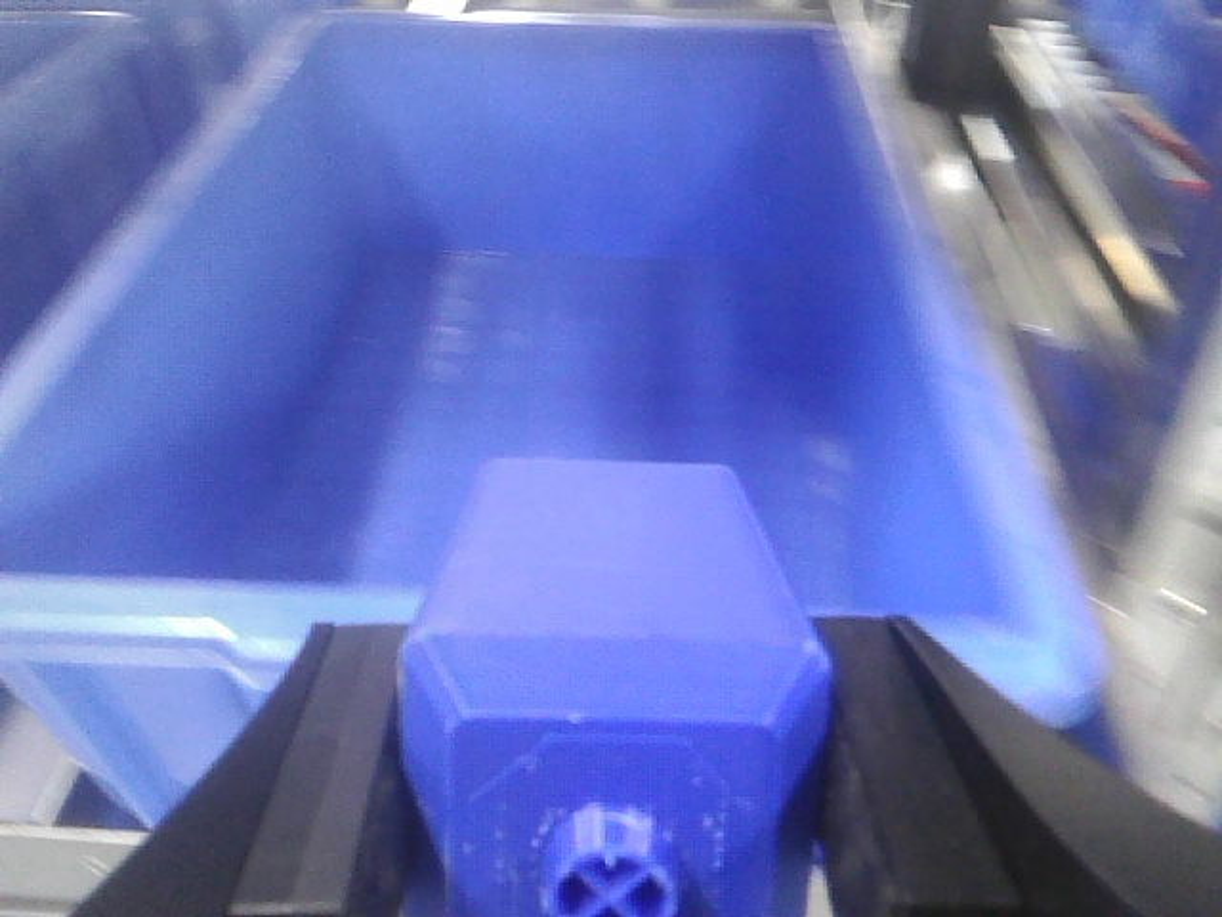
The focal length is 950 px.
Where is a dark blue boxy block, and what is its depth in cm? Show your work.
Pixel: (617, 673)
Opposite edges: (403, 688), (829, 688)
Size in pixels = 829 - 403 = 426 px
Real size ≈ 3.8 cm
Depth = focal length * real size / size in pixels = 950 * 3.8 / 426 = 8.5 cm
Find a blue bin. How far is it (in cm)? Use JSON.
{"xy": [451, 247], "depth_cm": 67.0}
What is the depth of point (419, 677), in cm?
8.2
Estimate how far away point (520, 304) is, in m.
0.654
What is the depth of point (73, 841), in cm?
36.7
